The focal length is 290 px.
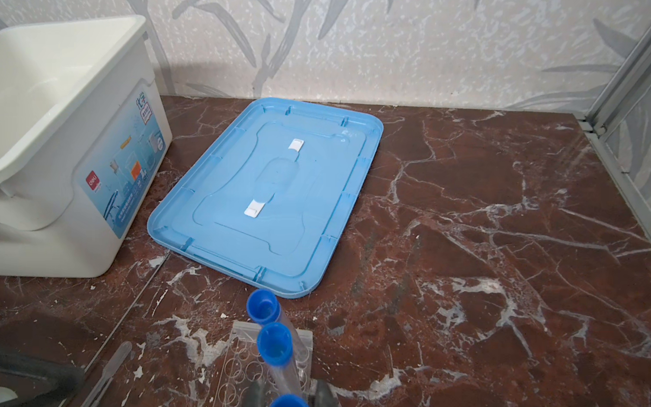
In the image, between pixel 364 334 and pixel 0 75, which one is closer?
pixel 364 334

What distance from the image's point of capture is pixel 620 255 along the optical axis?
368 mm

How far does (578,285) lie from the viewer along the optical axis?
34.0 cm

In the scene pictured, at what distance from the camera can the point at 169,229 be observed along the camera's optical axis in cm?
36.5

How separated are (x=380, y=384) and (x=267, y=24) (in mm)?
553

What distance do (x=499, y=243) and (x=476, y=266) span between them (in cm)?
4.6

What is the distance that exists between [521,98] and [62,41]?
2.467 ft

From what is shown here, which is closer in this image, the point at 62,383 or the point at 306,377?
the point at 62,383

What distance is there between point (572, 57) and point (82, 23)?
29.12 inches

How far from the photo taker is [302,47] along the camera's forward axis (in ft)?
1.836

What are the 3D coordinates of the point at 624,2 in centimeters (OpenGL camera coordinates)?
(40.1, 25.3, -48.6)

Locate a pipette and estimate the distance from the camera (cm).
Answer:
[114, 360], 25.4 cm

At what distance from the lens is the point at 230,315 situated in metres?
0.299

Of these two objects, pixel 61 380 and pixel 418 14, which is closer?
pixel 61 380

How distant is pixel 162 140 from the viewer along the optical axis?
1.468ft

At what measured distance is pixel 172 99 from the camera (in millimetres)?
590

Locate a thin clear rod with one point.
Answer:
(131, 302)

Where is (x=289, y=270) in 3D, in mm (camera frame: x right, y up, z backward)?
(-44, -74, -331)

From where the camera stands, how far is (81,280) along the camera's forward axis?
31.7 centimetres
